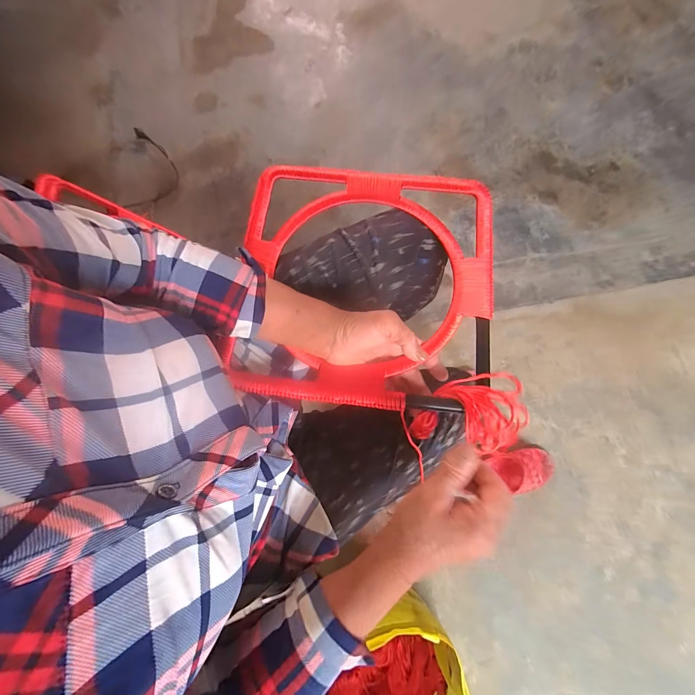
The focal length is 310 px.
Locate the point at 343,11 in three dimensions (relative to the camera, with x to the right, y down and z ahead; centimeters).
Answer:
(-1.8, -133.6, 123.8)

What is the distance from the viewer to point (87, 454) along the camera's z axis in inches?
7.23

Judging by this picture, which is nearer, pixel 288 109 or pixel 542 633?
pixel 542 633

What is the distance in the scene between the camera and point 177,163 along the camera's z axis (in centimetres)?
102.5

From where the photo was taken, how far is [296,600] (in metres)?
0.293

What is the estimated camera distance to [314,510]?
1.143 ft

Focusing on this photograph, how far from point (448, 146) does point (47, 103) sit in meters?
1.428

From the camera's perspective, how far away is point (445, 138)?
104.2 cm

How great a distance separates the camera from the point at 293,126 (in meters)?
1.089

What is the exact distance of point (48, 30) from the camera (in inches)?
45.09

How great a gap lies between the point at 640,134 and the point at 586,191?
31.2cm

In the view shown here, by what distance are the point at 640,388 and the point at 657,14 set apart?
4.861ft

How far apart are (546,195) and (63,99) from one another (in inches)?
67.67

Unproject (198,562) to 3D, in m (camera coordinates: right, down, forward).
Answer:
(-0.106, 0.153, 0.222)

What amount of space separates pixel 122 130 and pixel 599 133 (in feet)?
5.321

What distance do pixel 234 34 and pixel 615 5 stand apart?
150.8cm

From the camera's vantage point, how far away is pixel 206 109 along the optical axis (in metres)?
1.129

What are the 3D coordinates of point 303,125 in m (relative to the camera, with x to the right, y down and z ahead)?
(-0.155, -0.775, 1.088)

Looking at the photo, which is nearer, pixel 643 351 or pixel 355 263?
pixel 355 263

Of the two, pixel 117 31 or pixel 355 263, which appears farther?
pixel 117 31

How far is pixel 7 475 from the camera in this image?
0.148 meters

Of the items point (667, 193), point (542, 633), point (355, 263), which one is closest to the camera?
point (355, 263)

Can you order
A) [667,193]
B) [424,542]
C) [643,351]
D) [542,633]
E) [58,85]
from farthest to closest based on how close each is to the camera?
[58,85] → [667,193] → [643,351] → [542,633] → [424,542]
